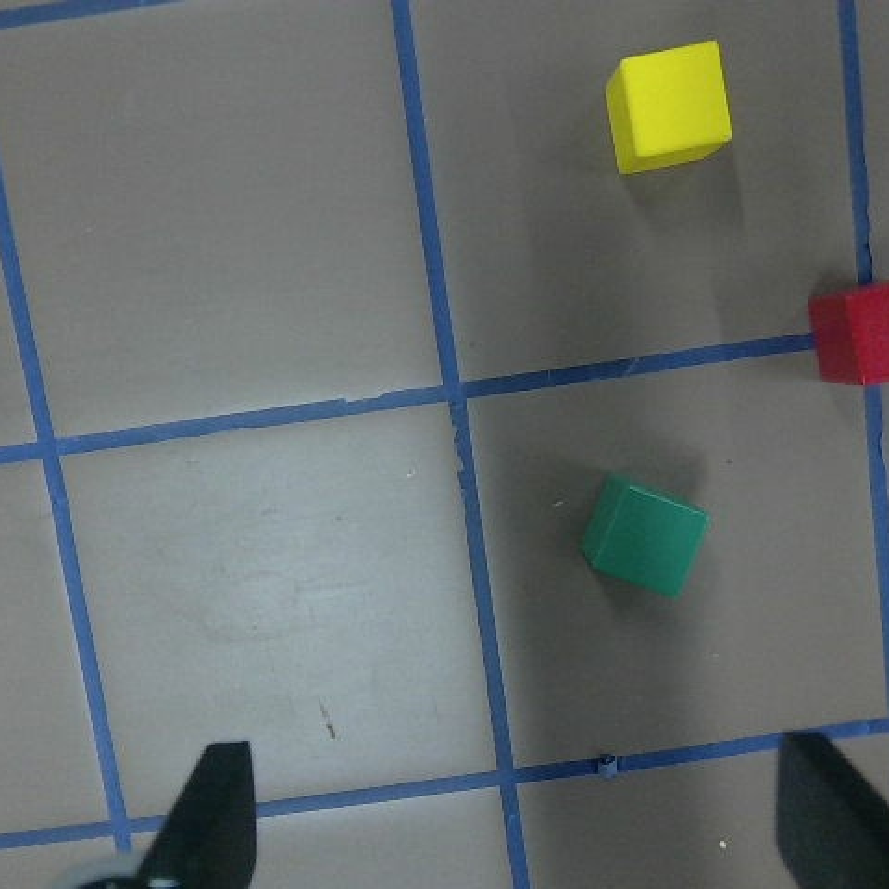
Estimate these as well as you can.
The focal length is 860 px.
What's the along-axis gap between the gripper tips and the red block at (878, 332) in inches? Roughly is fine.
12 inches
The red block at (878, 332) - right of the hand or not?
Yes
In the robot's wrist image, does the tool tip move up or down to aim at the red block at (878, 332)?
Up
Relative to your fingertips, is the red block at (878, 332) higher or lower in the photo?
Higher
